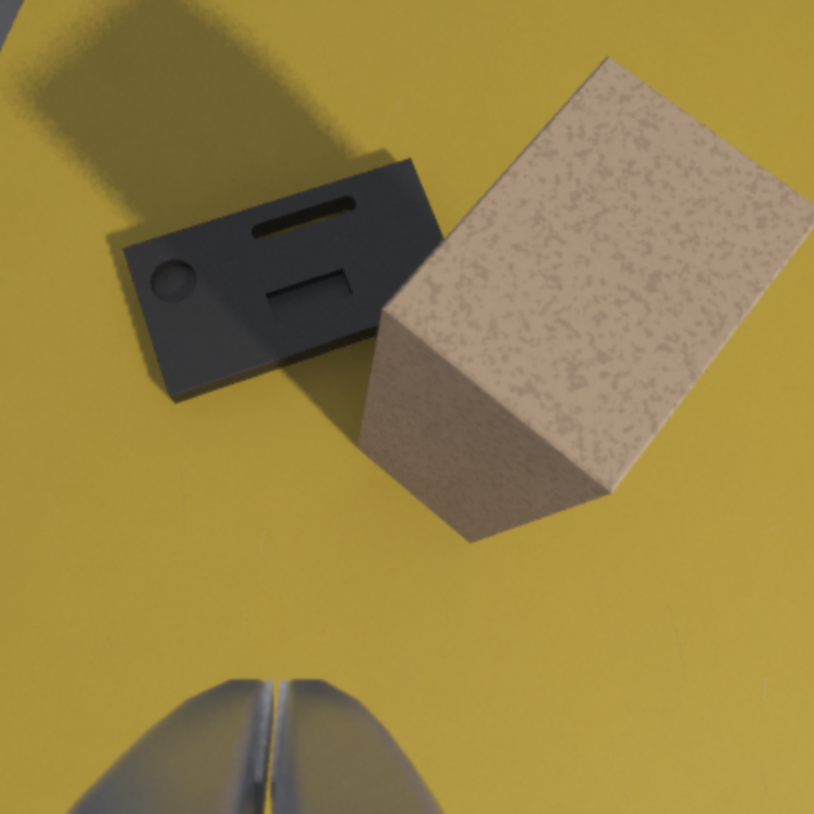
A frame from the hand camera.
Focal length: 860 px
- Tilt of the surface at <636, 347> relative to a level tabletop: 0 deg
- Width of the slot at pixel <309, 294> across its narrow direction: 1.4cm
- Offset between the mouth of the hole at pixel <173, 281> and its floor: 0.8cm
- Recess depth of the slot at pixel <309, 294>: 0.7cm
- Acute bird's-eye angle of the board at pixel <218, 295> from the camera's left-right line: 21 deg
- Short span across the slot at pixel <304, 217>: 0.9cm
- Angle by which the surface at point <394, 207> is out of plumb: 90 deg
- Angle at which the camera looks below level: 77 deg
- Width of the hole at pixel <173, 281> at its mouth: 2.2cm
